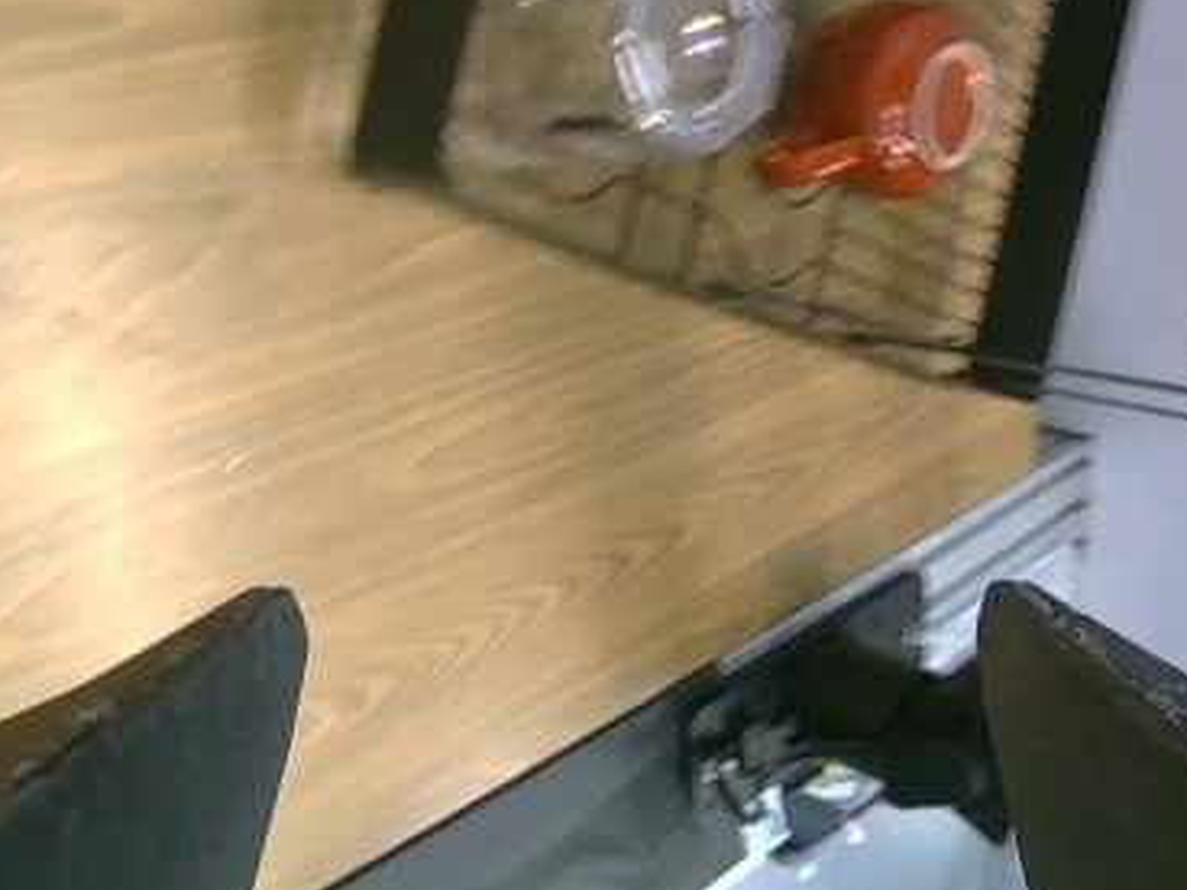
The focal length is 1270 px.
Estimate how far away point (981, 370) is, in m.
0.66
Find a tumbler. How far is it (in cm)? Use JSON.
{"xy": [658, 27], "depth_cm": 36.1}
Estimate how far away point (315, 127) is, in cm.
40.9
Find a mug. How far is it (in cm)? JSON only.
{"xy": [894, 98], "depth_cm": 50.2}
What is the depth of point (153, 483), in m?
0.39
